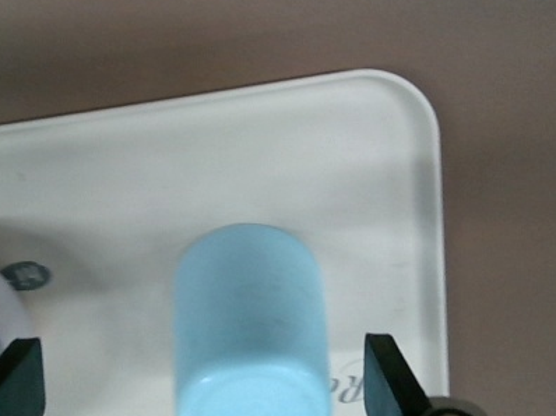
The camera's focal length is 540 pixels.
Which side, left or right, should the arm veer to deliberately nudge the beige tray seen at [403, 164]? right
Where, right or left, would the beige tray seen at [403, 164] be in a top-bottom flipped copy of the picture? right
